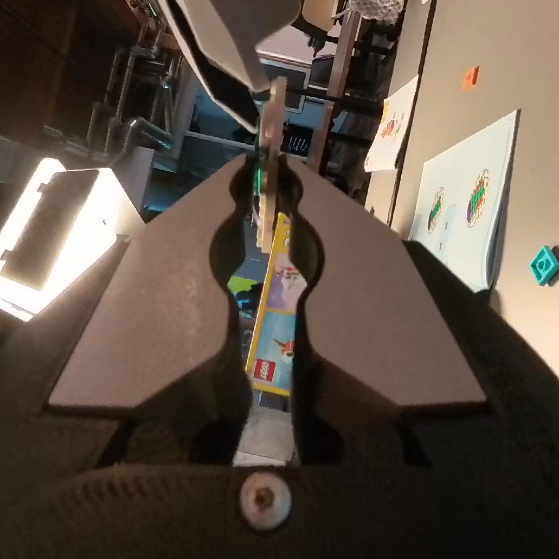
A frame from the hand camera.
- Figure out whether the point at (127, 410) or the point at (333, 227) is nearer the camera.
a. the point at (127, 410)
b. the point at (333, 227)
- a
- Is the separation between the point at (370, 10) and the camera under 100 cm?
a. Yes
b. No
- a
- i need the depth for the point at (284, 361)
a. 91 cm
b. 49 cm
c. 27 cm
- b
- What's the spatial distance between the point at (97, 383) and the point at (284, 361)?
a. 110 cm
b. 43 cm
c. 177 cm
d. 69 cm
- b
